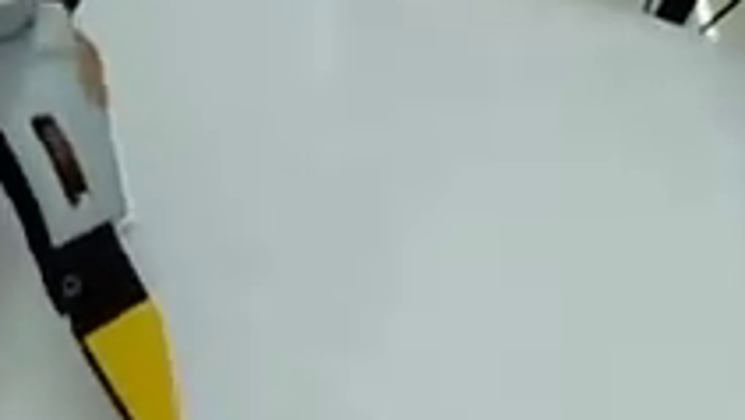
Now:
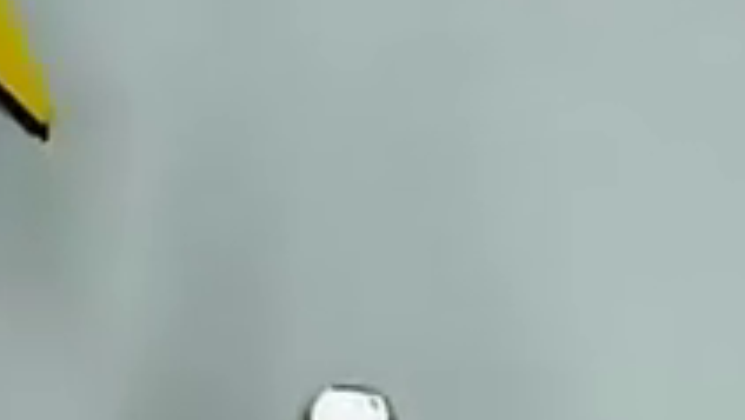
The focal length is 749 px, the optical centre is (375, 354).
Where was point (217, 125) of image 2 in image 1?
[306, 361]
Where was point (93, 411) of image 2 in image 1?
out of view
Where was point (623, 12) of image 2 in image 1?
[617, 304]
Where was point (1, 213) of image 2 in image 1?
hidden
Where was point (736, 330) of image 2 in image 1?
out of view
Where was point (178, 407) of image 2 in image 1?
out of view
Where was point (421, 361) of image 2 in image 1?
out of view
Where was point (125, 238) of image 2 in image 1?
out of view
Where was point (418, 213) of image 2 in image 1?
out of view
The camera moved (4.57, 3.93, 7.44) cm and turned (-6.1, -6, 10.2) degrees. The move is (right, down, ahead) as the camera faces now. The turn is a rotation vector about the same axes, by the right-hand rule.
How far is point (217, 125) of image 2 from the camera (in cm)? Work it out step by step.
Same point in image 1: (306, 361)
Lens distortion: too large to triangulate
Depth ≈ 20.0 cm
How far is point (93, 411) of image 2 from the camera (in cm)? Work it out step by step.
Same point in image 1: out of view, so can't triangulate
Depth ≈ 16.7 cm
